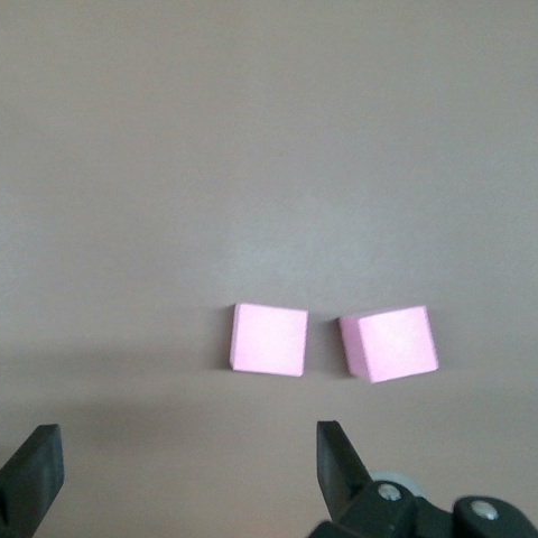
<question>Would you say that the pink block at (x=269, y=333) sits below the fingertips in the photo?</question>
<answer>No.</answer>
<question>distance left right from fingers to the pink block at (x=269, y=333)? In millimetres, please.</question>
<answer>From here, 58 mm right.</answer>
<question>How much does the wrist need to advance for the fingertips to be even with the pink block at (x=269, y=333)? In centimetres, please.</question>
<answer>Approximately 22.4 cm.</answer>
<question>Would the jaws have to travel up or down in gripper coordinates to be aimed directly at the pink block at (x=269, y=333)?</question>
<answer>It's down.</answer>
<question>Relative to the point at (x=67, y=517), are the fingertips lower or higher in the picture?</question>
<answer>The fingertips are higher in the picture.</answer>
